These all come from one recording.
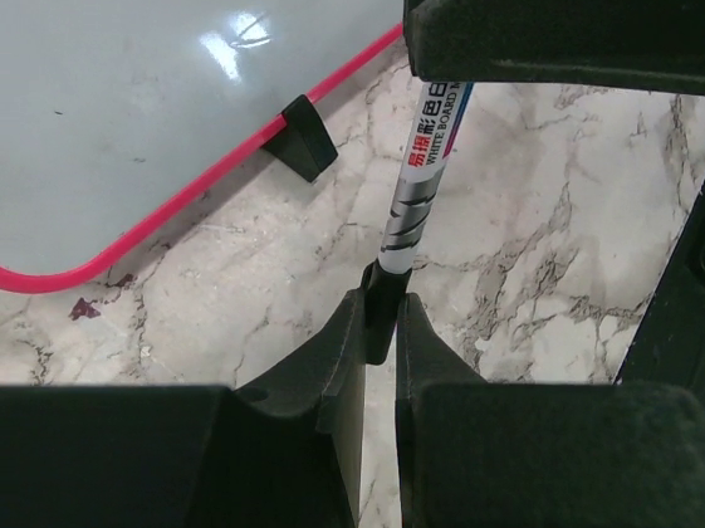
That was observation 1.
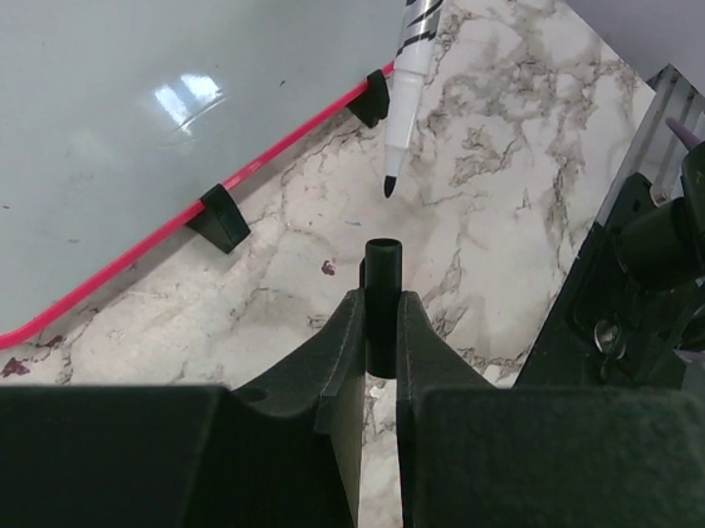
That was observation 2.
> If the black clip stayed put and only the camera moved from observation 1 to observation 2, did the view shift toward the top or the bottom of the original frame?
The top
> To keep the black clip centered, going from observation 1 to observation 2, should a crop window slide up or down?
Down
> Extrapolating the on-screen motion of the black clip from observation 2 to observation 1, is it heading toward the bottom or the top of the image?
The top
